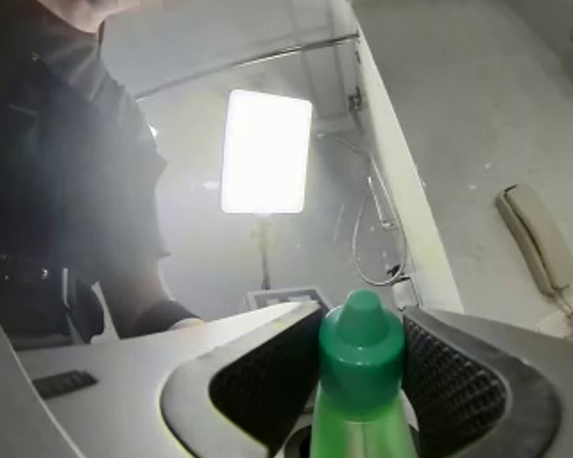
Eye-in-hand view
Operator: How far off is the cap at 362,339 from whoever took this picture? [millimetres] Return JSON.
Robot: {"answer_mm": 94}
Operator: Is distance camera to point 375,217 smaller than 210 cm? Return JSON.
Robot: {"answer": true}
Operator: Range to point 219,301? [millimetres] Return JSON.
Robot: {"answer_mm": 1373}
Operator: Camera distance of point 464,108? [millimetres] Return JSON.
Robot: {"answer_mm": 498}
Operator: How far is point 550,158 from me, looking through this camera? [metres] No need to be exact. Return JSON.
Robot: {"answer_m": 0.40}
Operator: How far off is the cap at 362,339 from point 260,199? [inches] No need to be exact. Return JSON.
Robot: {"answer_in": 34}
